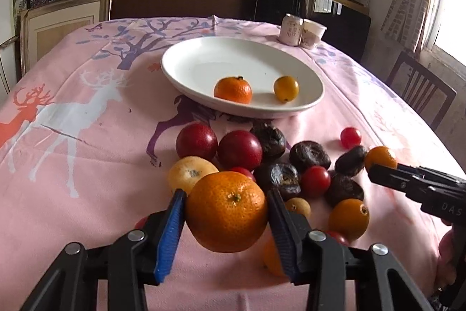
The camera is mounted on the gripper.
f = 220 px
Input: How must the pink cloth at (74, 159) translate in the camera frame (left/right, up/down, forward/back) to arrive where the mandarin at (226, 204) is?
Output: 15.2 cm to the right, 1.1 cm down, 8.2 cm back
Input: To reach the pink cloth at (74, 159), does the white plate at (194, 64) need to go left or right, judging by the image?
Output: left
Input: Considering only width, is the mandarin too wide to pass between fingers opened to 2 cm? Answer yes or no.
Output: yes
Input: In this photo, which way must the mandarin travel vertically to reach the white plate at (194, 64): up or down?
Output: up
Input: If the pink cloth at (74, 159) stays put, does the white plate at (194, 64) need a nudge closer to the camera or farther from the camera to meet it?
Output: closer
